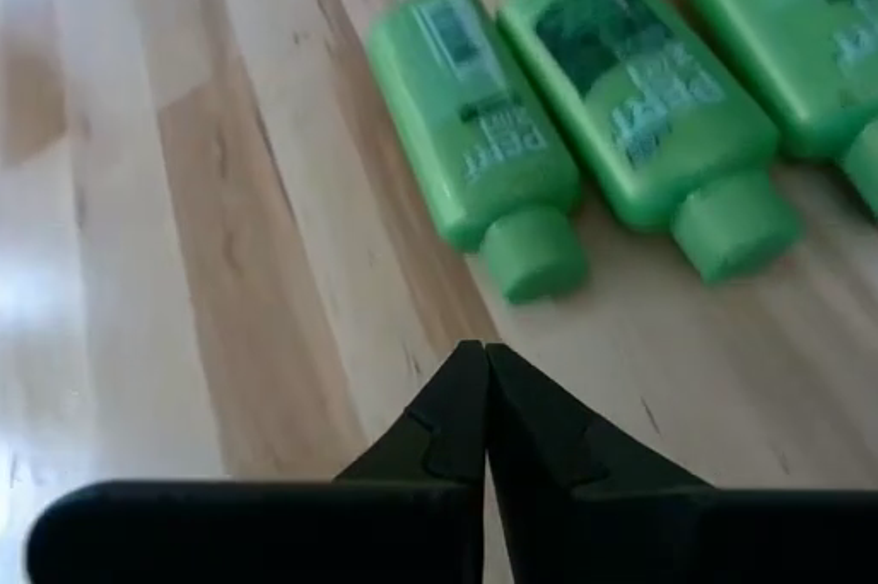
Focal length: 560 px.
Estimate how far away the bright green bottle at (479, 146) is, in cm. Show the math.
True span ≈ 3.6 cm
Edge pixels: (417, 178), (545, 114)
Span in pixels = sqrt((545 - 417)^2 + (178 - 114)^2) = 143 px
Depth = focal length * true span / span in pixels = 560 * 3.6 / 143 = 14.1 cm
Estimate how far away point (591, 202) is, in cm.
14.7
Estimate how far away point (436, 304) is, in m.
0.152
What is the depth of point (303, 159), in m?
0.186
